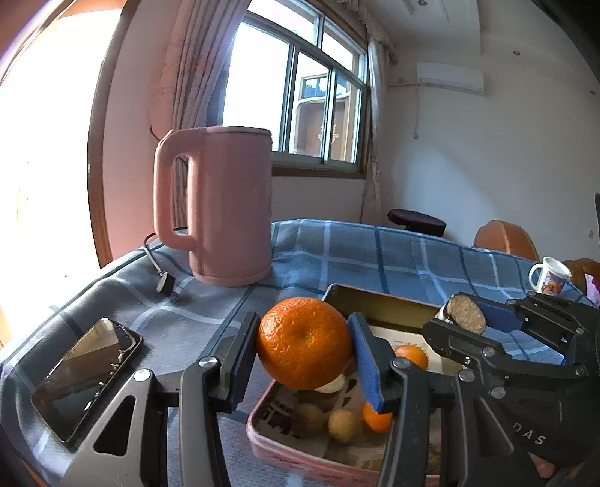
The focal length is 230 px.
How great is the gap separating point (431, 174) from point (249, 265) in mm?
2543

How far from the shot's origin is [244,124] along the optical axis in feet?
3.71

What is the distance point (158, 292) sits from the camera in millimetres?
253

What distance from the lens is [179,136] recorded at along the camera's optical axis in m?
0.22

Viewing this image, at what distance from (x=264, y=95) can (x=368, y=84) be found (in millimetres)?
1447

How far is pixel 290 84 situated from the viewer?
3.970 ft

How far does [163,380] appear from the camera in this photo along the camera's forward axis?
0.07m

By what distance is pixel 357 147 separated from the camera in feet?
7.08

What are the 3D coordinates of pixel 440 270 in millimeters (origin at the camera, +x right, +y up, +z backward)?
(277, -25, -401)

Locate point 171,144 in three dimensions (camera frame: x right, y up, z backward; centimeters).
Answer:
(-15.8, 13.8, -22.2)

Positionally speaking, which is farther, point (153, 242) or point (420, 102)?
point (420, 102)

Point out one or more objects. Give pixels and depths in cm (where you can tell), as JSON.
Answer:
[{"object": "pink kettle", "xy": [229, 210], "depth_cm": 29.1}, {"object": "phone", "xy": [86, 378]}, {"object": "tray", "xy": [278, 446], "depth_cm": 9.1}, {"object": "orange", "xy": [305, 343], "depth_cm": 9.3}]

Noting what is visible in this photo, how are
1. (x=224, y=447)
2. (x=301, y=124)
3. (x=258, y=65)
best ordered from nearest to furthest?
1. (x=224, y=447)
2. (x=258, y=65)
3. (x=301, y=124)

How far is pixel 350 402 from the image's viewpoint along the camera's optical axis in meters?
0.17

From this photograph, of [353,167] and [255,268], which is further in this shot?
[353,167]

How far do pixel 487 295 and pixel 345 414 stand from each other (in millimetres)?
406

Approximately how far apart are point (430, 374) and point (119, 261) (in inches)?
15.97

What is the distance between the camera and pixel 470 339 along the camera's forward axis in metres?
0.09
